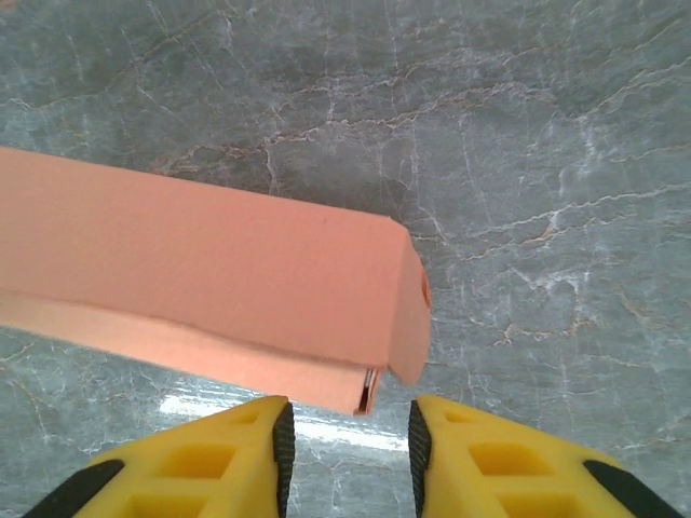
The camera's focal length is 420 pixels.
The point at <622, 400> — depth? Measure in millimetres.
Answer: 205
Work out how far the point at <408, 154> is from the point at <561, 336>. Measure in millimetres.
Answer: 115
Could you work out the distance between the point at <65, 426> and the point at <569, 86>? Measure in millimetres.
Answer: 318
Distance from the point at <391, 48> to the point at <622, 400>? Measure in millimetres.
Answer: 202
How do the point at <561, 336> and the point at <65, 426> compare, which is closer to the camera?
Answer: point at <561, 336>
